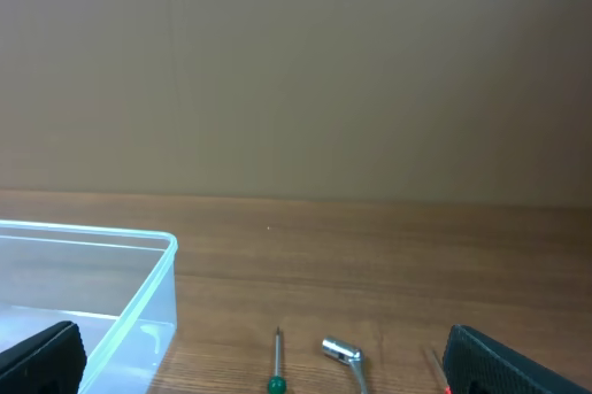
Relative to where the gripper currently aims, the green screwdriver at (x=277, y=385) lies 8 mm right and 177 mm down.
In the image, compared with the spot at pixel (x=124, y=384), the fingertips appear higher.
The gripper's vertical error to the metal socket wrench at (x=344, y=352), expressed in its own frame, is 176 mm down.
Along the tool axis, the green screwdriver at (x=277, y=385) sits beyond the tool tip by 133 mm.
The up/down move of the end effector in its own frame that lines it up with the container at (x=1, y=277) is 152 mm down.
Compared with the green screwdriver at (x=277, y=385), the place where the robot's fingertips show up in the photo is higher.
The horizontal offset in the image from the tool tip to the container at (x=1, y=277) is 270 mm left.
